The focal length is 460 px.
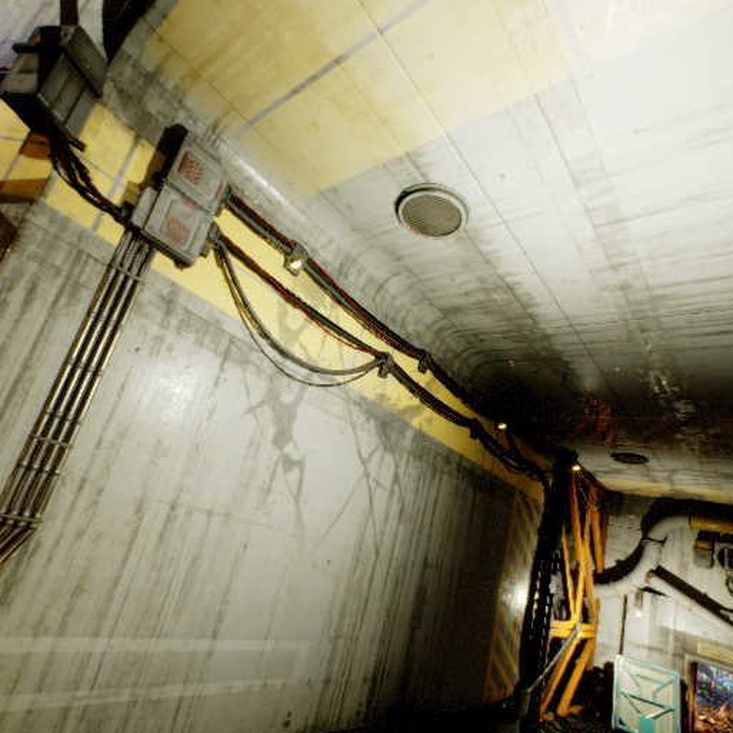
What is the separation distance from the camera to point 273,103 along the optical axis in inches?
182

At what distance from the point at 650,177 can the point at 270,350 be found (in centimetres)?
415

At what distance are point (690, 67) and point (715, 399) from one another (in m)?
6.40

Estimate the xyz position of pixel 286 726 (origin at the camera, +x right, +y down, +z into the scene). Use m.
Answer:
(-0.99, 4.42, 5.25)

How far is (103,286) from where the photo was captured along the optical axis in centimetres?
406

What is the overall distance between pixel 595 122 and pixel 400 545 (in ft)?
19.5

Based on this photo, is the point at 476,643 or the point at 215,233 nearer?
the point at 215,233

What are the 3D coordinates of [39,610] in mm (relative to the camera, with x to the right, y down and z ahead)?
(-2677, 2003, 3518)

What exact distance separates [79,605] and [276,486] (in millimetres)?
2234

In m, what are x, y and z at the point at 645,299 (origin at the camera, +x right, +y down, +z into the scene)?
(3.51, -0.82, 5.97)

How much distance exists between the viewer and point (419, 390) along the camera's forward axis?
757cm

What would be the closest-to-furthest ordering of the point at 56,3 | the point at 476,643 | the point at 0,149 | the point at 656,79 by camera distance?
1. the point at 656,79
2. the point at 0,149
3. the point at 56,3
4. the point at 476,643

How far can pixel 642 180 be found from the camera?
14.5 ft

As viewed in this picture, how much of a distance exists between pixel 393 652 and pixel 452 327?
532 centimetres

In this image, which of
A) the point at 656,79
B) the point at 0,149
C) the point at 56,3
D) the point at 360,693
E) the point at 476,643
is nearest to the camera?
the point at 656,79

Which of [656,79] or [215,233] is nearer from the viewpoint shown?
[656,79]

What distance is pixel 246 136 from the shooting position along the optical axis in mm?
5031

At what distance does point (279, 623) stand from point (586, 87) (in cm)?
613

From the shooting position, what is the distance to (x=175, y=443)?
176 inches

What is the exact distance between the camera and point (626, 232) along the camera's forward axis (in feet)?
16.5

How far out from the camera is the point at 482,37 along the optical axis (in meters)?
3.63

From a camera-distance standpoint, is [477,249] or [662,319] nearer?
[477,249]

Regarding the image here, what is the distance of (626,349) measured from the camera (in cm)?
719
